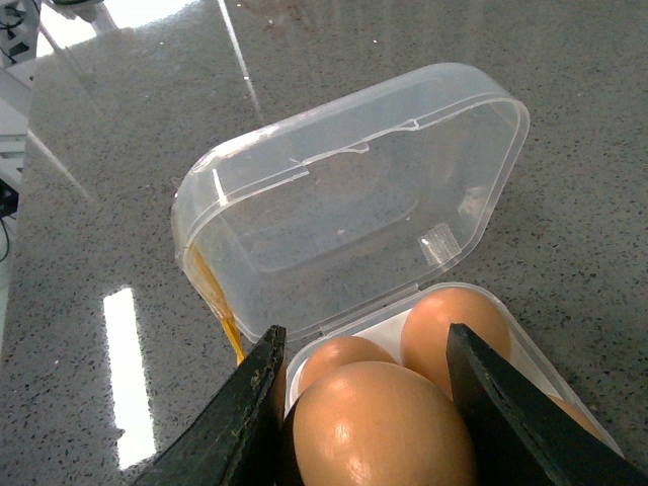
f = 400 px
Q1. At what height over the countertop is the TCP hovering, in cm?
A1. 10.4 cm

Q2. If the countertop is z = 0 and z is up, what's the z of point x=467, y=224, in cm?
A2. 6.3 cm

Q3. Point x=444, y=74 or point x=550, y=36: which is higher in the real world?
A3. point x=444, y=74

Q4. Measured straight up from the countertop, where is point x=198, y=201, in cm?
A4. 13.7 cm

